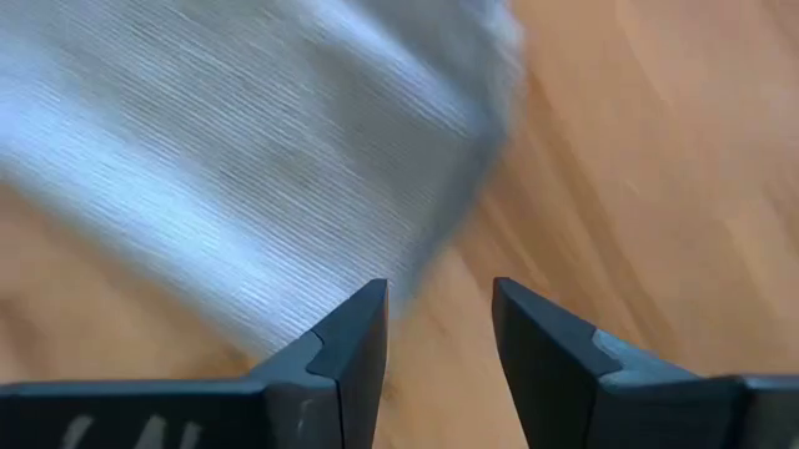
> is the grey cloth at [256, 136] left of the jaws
yes
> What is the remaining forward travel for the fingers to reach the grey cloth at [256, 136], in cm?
About 5.9 centimetres, forward only.
